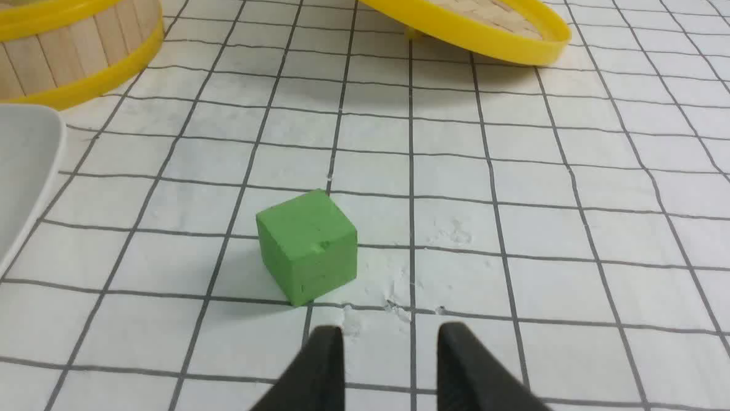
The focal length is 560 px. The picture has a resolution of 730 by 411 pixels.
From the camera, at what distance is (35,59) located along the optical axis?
340 mm

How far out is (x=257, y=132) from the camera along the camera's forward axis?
35.9 cm

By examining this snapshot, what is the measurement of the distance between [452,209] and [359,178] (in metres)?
0.058

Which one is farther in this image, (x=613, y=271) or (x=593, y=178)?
(x=593, y=178)

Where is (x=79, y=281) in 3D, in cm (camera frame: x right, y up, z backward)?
(-13.5, -3.6, -26.5)

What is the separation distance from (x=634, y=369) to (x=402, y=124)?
20.3 centimetres

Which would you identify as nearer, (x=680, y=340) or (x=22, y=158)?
(x=680, y=340)

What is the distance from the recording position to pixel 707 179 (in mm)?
343

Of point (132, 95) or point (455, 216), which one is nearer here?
point (455, 216)

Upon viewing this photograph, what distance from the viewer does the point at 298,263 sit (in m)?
0.238

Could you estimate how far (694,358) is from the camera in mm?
248

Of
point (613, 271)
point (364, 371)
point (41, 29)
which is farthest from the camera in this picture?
point (41, 29)

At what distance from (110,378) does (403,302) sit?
5.11 inches

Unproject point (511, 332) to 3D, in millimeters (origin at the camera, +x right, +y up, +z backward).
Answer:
(67, -58, -254)

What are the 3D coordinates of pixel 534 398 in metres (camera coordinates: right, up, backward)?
(0.026, -0.029, -0.084)

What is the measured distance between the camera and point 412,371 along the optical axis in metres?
0.237

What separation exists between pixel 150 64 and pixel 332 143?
162 mm

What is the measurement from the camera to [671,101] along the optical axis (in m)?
0.409

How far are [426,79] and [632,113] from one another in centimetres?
14.6

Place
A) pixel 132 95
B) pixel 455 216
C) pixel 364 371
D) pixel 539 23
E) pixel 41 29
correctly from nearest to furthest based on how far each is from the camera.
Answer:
pixel 364 371
pixel 455 216
pixel 41 29
pixel 132 95
pixel 539 23

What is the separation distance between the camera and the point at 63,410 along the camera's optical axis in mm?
218

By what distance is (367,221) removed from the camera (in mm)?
304

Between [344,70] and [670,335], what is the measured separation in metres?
0.279
